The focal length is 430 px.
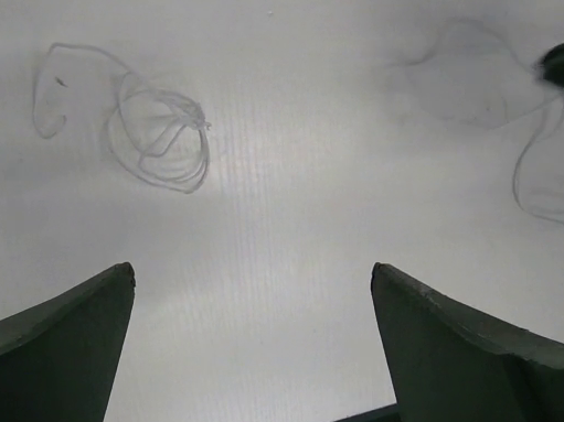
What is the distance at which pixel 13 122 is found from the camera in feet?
0.768

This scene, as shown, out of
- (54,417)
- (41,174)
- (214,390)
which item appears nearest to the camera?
(54,417)

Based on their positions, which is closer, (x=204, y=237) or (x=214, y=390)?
(x=204, y=237)

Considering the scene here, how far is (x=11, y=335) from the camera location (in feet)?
0.266

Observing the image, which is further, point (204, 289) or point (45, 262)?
point (204, 289)

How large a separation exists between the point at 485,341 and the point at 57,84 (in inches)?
9.73

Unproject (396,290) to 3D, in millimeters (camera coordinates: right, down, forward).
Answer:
(33, 23, 125)

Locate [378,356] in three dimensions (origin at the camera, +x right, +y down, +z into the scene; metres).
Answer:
(0.076, 0.115, 0.344)

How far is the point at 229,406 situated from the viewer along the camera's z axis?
307 millimetres

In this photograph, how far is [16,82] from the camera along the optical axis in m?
0.232

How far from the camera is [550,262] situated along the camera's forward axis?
389 mm

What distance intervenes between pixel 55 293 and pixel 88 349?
175 mm

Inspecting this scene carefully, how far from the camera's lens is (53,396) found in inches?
3.44

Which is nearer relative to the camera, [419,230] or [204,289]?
[204,289]

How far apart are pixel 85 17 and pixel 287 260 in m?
0.195

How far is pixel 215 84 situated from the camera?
26.9 cm

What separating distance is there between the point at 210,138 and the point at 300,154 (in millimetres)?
62

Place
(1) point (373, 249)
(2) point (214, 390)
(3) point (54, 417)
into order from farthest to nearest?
(1) point (373, 249), (2) point (214, 390), (3) point (54, 417)

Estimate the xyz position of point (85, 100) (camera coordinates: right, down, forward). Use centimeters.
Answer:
(-11.4, -6.4, 24.5)

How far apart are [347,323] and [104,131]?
21.8 centimetres

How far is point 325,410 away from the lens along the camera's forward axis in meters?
0.336

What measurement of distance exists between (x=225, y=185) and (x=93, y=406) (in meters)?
0.185

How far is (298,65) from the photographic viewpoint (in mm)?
285
